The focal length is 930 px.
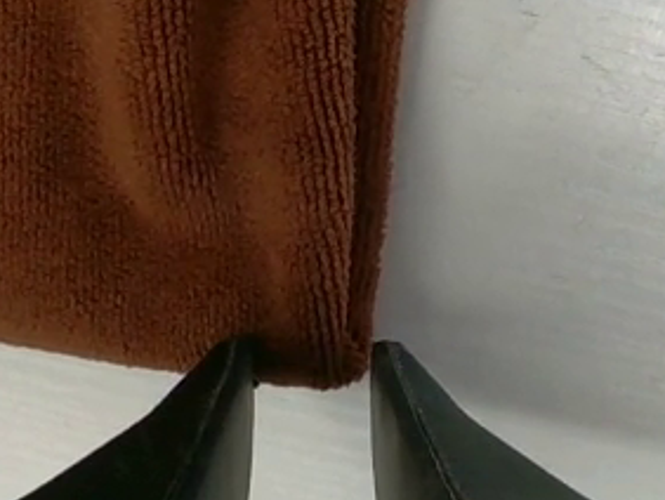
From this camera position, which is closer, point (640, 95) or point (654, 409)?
point (640, 95)

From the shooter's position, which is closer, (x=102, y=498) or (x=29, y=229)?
(x=102, y=498)

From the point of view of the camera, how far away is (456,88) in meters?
0.138

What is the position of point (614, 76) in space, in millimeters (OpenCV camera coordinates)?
(40, -25, 133)

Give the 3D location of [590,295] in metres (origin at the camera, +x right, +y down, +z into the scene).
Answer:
(0.042, 0.007, 0.151)

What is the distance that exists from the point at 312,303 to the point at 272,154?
0.025 metres

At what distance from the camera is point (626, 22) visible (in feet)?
0.423

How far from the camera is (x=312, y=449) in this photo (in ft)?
0.589

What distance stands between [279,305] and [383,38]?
0.146 ft

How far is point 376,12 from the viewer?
12.7 centimetres

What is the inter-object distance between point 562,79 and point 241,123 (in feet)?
0.153

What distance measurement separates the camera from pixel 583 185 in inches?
5.59

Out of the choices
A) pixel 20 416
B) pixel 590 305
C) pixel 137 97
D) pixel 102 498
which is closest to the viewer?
pixel 102 498

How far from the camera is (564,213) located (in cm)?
14.5

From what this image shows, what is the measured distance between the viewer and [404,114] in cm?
14.2

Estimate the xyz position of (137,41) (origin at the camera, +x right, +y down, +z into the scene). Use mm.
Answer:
(-27, -28, 126)

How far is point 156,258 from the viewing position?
14.8 cm

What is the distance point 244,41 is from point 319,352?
2.01 inches

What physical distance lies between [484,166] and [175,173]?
0.154ft

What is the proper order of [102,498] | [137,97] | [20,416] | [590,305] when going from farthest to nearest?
[20,416] → [590,305] → [137,97] → [102,498]

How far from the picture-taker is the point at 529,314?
0.509 feet

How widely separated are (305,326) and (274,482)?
5.2 centimetres

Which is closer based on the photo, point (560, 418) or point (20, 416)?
point (560, 418)
